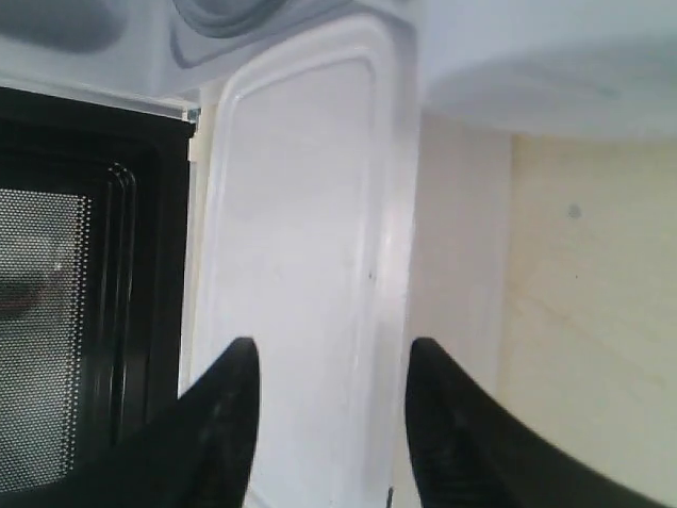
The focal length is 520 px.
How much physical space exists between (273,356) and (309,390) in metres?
0.027

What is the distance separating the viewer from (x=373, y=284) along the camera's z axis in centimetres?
15.2

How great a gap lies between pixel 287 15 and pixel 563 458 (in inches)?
7.98

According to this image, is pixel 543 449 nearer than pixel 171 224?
Yes

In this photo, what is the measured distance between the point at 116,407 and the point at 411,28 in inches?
13.22

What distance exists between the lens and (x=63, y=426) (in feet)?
1.200

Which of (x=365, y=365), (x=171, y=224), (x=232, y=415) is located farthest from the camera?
(x=171, y=224)

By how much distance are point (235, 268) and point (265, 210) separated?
0.035 m

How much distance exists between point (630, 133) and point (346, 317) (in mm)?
101

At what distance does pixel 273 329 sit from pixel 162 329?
22.1 cm

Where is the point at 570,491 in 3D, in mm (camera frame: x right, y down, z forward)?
(28, 28, 65)

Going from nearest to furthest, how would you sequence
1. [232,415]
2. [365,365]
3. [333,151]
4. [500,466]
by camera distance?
[500,466] < [232,415] < [365,365] < [333,151]

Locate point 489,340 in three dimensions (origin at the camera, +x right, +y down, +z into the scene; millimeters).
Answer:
(55, 31, 195)

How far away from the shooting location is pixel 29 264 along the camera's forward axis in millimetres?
357

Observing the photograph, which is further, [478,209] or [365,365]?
[478,209]

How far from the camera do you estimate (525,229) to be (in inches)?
7.23

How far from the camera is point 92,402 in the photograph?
0.375 meters

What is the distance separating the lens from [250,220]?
8.75 inches

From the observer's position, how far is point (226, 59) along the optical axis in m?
0.275

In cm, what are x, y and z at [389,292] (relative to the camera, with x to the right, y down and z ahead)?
(1.4, 1.1, 15.1)

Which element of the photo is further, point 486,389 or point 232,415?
point 486,389

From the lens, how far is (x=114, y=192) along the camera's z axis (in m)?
0.385

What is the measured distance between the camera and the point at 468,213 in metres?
0.203
